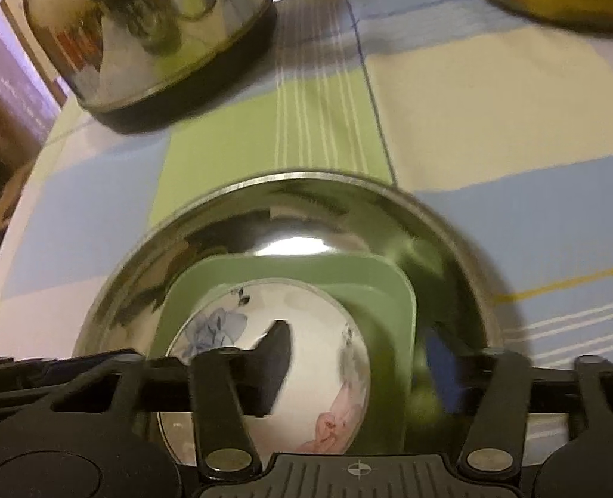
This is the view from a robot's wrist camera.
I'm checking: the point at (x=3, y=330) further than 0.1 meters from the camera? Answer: Yes.
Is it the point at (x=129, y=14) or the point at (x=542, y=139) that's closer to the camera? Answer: point at (x=542, y=139)
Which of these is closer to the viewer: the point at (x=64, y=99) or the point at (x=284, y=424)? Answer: point at (x=284, y=424)
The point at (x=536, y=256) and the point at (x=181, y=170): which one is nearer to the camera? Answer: point at (x=536, y=256)
